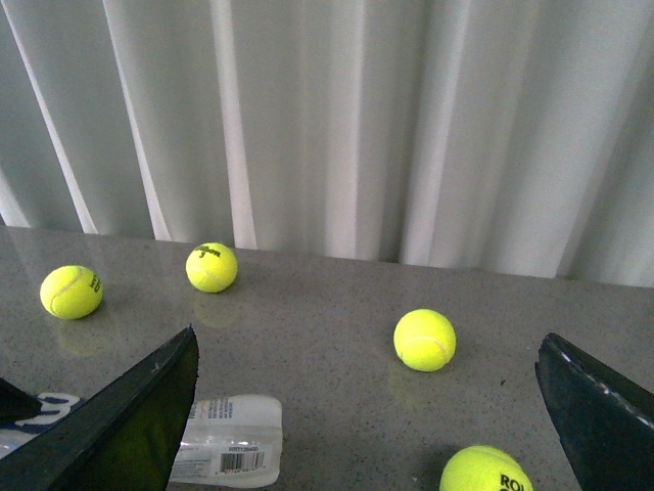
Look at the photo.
Operator: Depth estimate for the spot at pixel <126, 406>, please. Use a full sentence.
Robot: The z-distance from the camera to the spot at pixel <126, 406> is 2.8 in.
Operator: What's the depth of the barcode at <242, 461> in this frame? Use a full sentence.
Robot: The barcode at <242, 461> lies at roughly 11.9 in from the camera.
Operator: Please tell me the depth of the spot at pixel <43, 335> as seen from the camera. Use a full sentence.
Robot: Looking through the camera, the spot at pixel <43, 335> is about 19.9 in away.
Operator: How far does the camera sit from the spot at pixel <159, 446>? Use a full sentence.
Robot: The z-distance from the camera to the spot at pixel <159, 446> is 3.2 in.
Operator: From the camera, how far is the spot at pixel <96, 60>? Use a full sentence.
Robot: The range from the camera to the spot at pixel <96, 60> is 23.0 in.
Operator: From the camera, how far is the spot at pixel <542, 115>? Use a full sentence.
Robot: The image puts the spot at pixel <542, 115> at a depth of 20.9 in.
